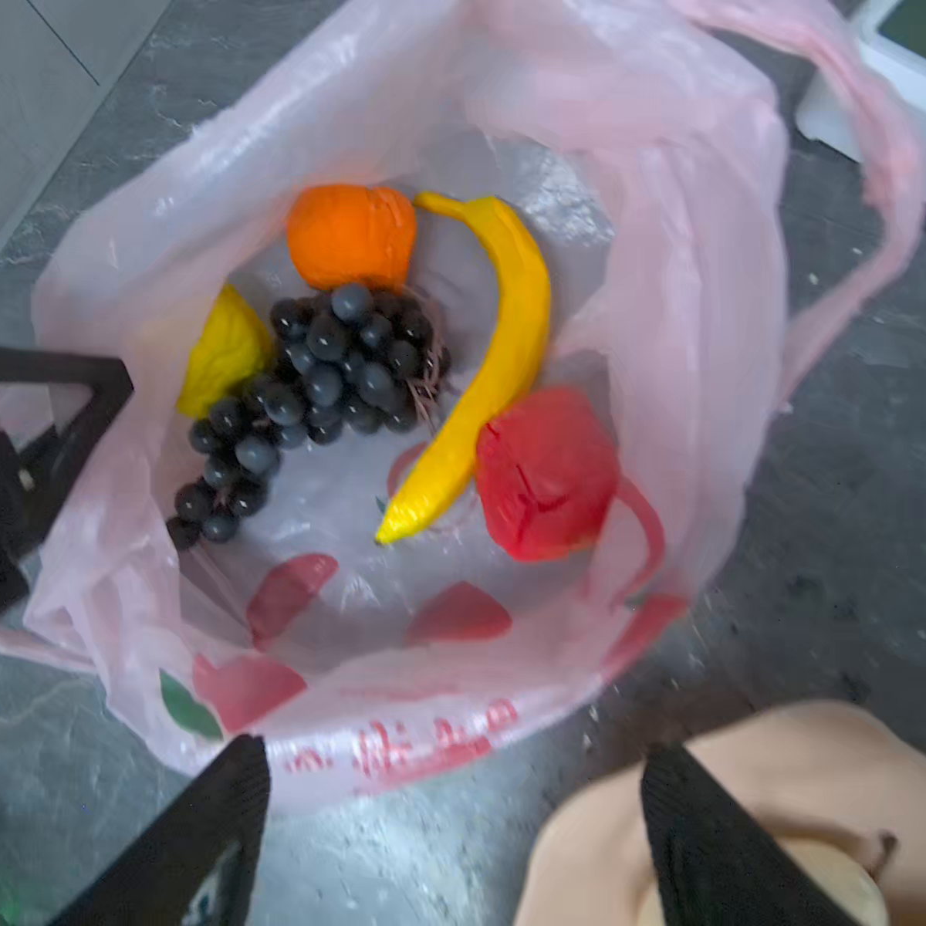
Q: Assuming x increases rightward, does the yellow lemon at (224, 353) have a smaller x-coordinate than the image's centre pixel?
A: yes
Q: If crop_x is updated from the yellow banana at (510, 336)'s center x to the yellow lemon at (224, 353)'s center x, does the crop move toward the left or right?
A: left
